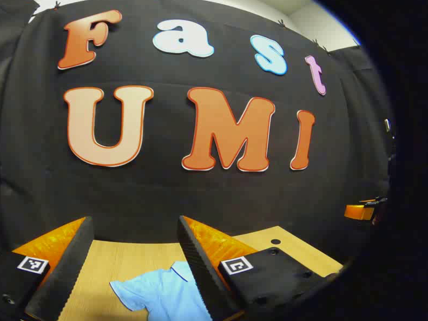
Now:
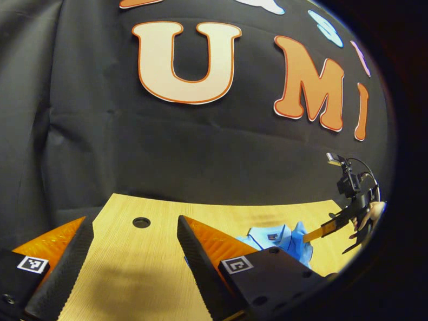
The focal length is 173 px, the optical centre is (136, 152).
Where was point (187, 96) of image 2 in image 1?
[105, 159]
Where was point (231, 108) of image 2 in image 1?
[144, 166]
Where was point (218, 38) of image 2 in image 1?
[131, 103]
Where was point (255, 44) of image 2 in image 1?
[168, 102]
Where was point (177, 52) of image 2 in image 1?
[97, 119]
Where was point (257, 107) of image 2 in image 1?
[168, 164]
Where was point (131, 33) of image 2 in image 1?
[63, 99]
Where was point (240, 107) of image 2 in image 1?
[151, 165]
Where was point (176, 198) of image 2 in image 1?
[107, 240]
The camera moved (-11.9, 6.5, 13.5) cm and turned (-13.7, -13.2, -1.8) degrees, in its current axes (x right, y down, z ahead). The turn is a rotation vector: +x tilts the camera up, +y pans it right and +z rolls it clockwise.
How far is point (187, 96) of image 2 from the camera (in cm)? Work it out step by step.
Same point in image 1: (105, 159)
Lens distortion: too large to triangulate
Estimated depth ≈ 46.2 cm
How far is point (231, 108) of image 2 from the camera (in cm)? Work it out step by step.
Same point in image 1: (144, 166)
Lens distortion: too large to triangulate
Estimated depth ≈ 43.5 cm
